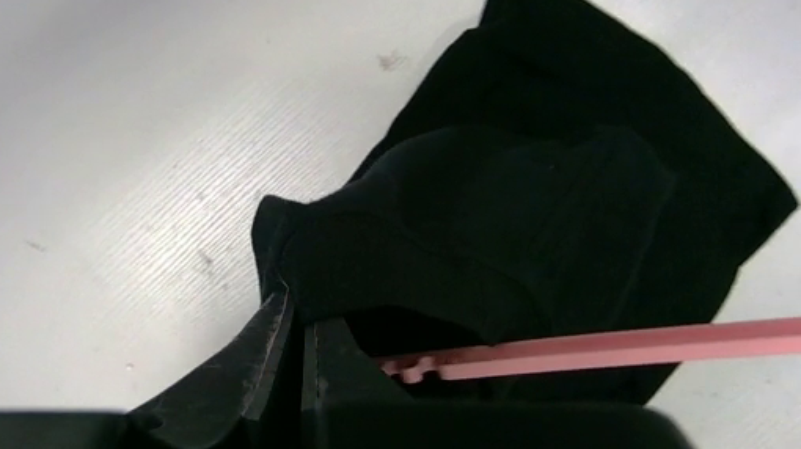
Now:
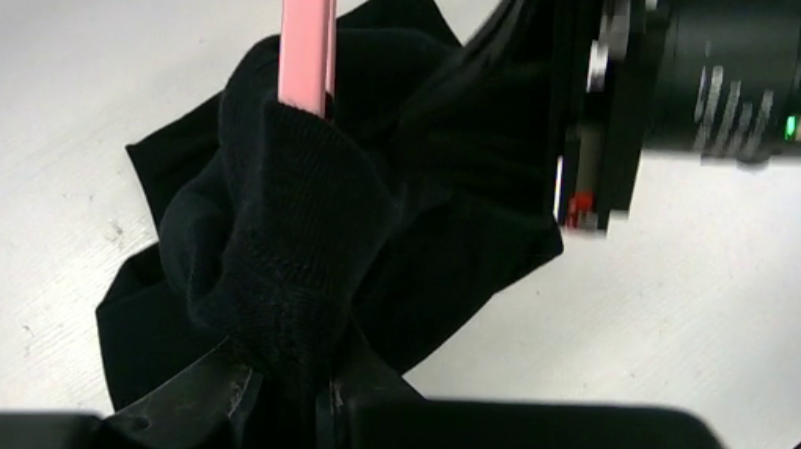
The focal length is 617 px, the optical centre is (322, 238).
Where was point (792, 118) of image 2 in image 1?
moved
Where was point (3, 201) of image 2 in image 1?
[89, 238]
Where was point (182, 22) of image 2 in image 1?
[246, 21]
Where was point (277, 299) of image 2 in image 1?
moved
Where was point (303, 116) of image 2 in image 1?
moved
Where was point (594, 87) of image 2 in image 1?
moved
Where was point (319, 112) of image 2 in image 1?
moved
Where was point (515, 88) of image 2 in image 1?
moved
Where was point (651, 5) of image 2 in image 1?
moved
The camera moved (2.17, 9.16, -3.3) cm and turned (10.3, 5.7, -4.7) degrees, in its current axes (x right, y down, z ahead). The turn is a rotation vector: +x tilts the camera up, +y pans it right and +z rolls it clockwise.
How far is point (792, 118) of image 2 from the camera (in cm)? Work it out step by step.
Match in image 1: it moved, so can't triangulate
Depth ≈ 16.7 cm
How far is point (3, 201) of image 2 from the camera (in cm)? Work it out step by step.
Match in image 1: (89, 238)
Lens distortion: small
Without the rotation = (89, 238) rotated by (-10.3, -5.7, 4.7) degrees = (8, 330)
Shift in y = 330 − 201 = 129 px
Pixels from centre = 330 − 238 = 92 px
Depth = (focal length × move down − pixels from centre × move ahead) / shift = (617 × 9.16 − 92 × (-3.3)) / 129 = (5651.72 − (-303.6)) / 129 = 5955.32 / 129 = 46.2 cm
